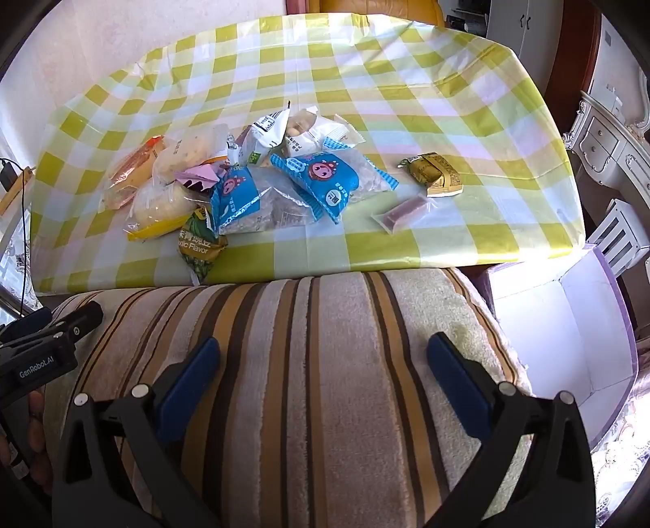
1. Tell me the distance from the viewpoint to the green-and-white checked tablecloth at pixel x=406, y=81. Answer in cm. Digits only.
35.8
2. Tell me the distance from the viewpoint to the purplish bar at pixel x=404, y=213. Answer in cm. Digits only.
19.4
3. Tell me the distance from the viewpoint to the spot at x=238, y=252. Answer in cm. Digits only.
19.5
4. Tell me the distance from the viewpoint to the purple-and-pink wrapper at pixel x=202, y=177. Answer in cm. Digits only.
17.2
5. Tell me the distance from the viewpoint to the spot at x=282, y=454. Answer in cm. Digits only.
7.0
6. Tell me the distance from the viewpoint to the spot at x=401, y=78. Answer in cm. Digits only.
36.2
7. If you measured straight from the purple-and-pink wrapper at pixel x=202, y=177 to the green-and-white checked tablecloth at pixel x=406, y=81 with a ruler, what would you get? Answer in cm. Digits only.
42.0
